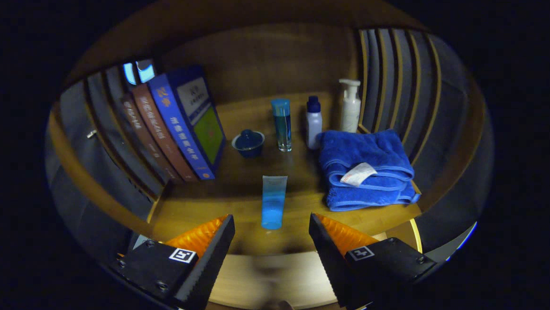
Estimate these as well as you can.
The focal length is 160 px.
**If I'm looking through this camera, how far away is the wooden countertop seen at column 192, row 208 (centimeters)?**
About 23.9 centimeters.

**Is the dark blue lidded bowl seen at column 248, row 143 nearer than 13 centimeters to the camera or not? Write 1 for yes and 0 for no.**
0

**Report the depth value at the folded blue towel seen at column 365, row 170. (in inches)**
About 7.2 inches.

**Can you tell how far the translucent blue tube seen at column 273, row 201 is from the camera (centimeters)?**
About 23.5 centimeters.

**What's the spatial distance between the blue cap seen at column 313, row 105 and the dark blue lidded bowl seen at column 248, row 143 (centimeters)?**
About 16.2 centimeters.

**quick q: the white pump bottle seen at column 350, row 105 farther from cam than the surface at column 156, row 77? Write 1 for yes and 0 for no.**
1

